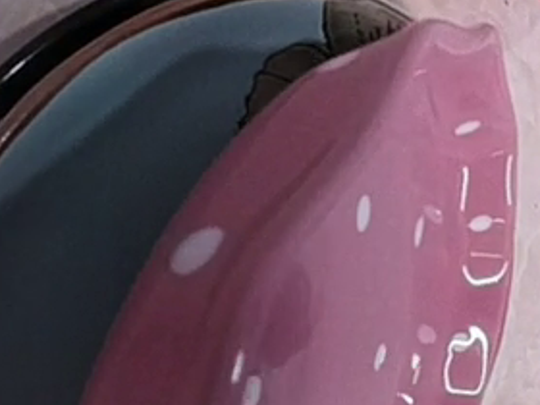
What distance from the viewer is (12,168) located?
0.105 meters

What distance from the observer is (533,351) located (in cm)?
35.5

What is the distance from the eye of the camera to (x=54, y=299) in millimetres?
120

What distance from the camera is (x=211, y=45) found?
12.9 cm

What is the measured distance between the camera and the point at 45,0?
151 millimetres

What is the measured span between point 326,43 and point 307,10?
0.013 meters

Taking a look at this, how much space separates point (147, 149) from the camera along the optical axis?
0.412 ft

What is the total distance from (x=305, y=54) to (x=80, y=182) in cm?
6.0

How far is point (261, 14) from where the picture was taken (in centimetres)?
13.3

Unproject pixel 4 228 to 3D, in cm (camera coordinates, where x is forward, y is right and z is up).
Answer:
(10.9, -4.4, -0.4)

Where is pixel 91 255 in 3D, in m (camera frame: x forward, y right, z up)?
(0.124, -0.033, -0.010)

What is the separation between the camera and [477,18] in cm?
25.7

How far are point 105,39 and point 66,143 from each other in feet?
0.064

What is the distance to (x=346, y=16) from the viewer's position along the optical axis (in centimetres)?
14.9

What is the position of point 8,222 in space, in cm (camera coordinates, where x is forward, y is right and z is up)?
(10.9, -4.4, -0.3)
